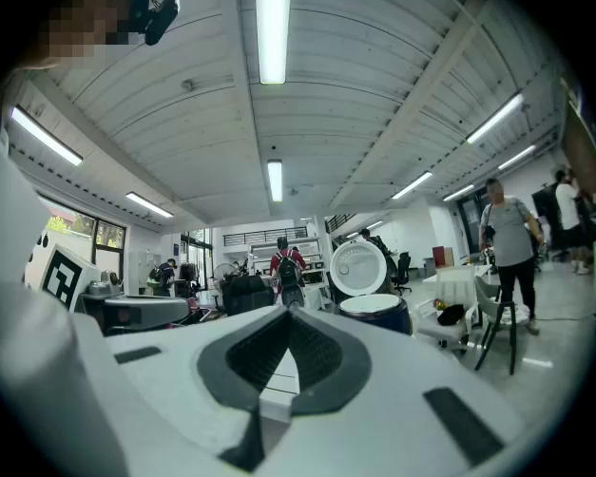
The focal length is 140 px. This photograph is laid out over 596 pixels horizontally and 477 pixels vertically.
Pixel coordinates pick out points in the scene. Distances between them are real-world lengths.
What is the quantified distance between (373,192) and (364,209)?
0.920 m

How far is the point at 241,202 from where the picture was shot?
3.329 metres

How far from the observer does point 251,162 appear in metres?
2.105

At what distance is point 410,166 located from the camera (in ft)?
8.552

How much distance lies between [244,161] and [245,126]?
0.835m

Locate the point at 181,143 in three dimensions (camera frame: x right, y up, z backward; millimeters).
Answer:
(-1531, 1265, -1348)

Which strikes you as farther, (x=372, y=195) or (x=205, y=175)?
(x=372, y=195)

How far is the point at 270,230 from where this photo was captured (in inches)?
223.58

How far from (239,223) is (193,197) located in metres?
1.570

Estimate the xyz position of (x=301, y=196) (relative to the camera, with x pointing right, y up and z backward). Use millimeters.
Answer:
(100, 1076, -3561)

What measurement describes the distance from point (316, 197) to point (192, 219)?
146.20 inches

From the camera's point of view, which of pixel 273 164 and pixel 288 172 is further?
pixel 288 172

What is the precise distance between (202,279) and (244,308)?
4928 mm

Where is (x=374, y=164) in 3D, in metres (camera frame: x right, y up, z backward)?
(1.441, 1.362, -2.337)

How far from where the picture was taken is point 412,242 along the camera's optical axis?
4474mm

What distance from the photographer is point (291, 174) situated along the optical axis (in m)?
2.616

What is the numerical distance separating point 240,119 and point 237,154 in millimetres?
602

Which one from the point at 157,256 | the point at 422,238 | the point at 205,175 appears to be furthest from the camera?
the point at 422,238

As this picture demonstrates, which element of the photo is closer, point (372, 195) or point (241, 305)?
point (241, 305)

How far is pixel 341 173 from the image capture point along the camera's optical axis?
9.199 feet

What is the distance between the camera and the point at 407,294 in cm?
307.1

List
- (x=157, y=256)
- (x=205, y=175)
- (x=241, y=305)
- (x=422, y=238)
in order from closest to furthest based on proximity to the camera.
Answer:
(x=241, y=305)
(x=205, y=175)
(x=157, y=256)
(x=422, y=238)

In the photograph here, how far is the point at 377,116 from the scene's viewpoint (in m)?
1.471
